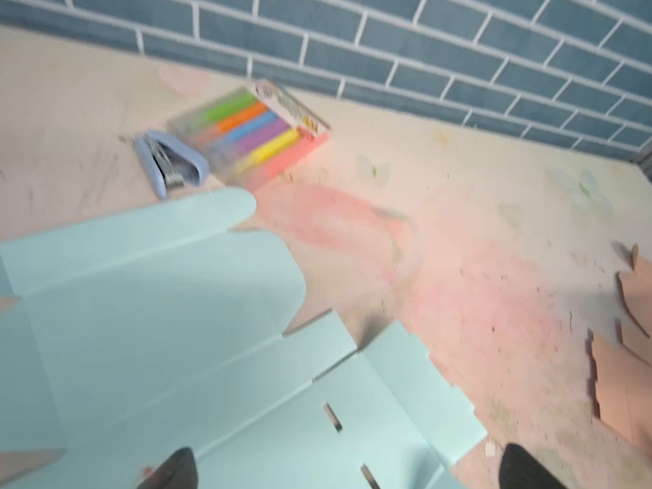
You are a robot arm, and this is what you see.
Operator: Is it more than 51 cm from the camera to point (73, 388)? Return a boolean.
Robot: False
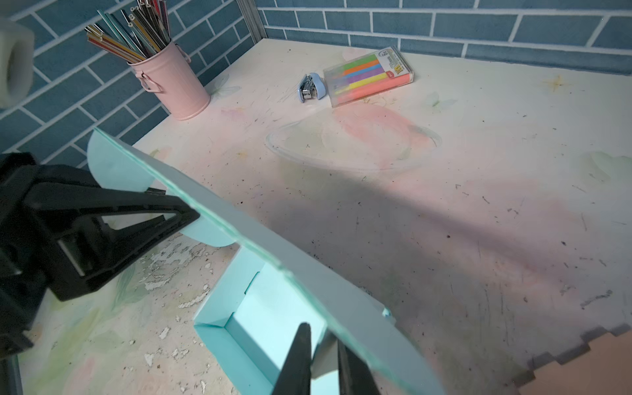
Operator: Is it more than 20 cm from the camera to point (288, 84)? Return a boolean.
Robot: True
